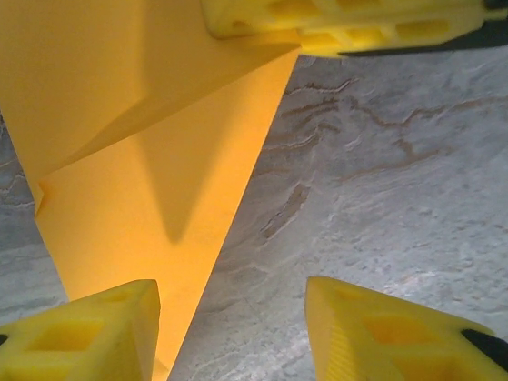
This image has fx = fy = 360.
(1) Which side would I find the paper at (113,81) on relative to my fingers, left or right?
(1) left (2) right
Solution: (1)
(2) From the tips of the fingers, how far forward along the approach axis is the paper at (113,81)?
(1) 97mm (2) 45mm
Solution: (2)
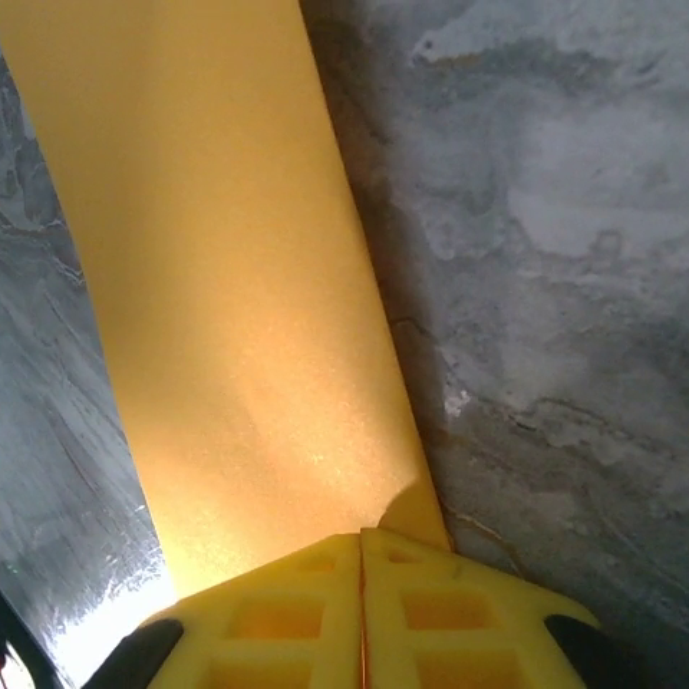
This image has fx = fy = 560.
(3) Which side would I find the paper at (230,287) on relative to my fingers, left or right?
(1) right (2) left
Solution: (2)
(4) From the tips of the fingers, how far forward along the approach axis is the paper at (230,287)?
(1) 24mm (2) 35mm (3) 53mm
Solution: (1)
